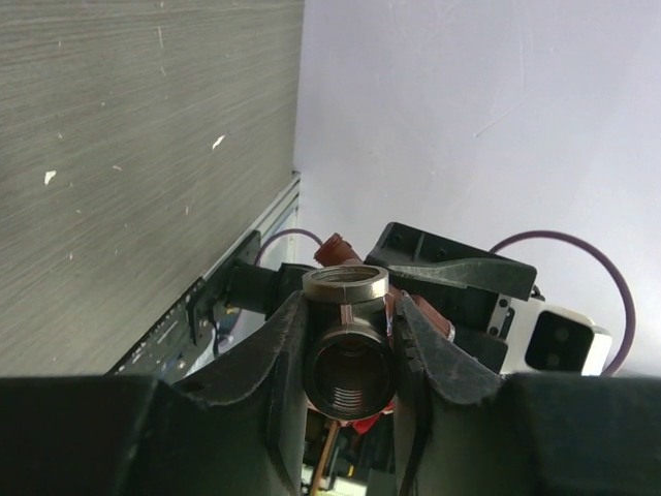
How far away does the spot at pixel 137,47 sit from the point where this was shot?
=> about 348 mm
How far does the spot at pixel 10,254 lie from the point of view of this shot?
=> about 282 mm
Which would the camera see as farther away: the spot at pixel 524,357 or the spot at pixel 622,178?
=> the spot at pixel 622,178
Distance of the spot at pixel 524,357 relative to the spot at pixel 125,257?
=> about 331 mm
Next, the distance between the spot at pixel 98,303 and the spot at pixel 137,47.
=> about 205 mm
